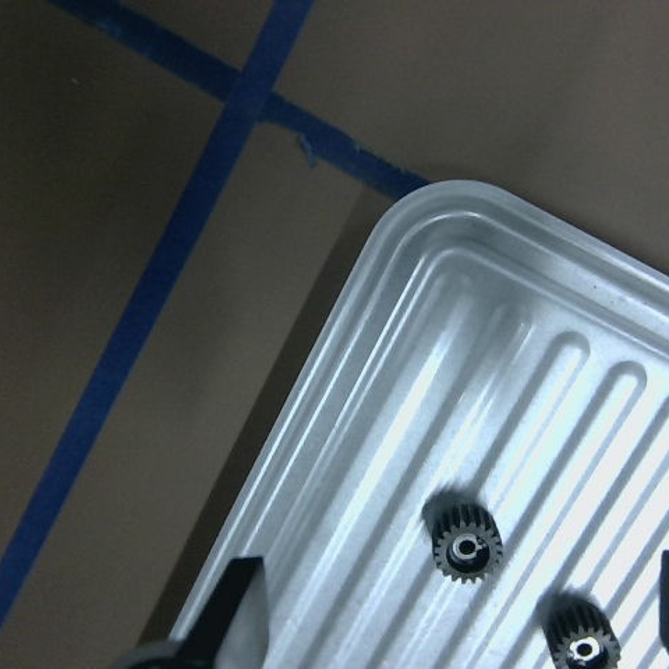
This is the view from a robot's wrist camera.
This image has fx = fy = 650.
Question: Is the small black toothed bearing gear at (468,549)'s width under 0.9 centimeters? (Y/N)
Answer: N

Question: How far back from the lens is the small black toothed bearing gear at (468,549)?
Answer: Approximately 20.4 centimeters

